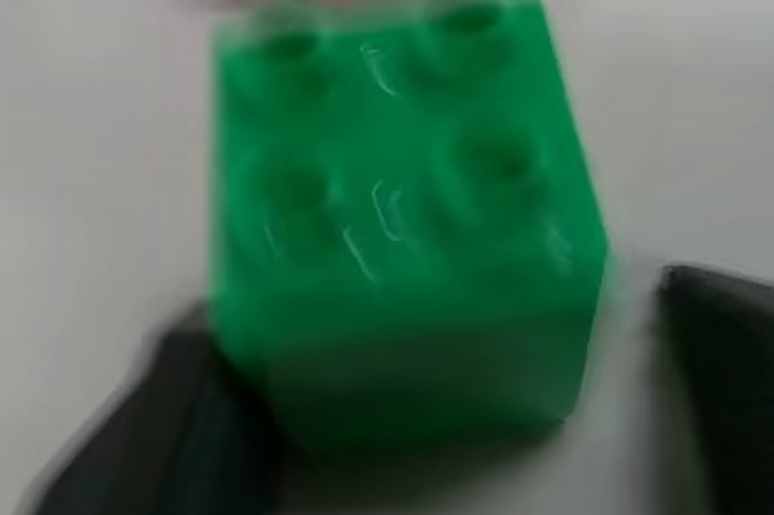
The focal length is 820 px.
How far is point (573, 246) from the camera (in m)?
0.072
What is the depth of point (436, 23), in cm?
8.4
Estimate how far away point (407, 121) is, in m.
0.079
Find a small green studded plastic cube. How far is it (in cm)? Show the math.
Pixel: (409, 231)
Edges: (215, 232), (595, 196)
Size in the image = sqrt((595 - 215)^2 + (232 - 196)^2) = 382 px
Actual size ≈ 3.5 cm
Distance = focal length * actual size / size in the image = 820 * 3.5 / 382 = 7.5 cm
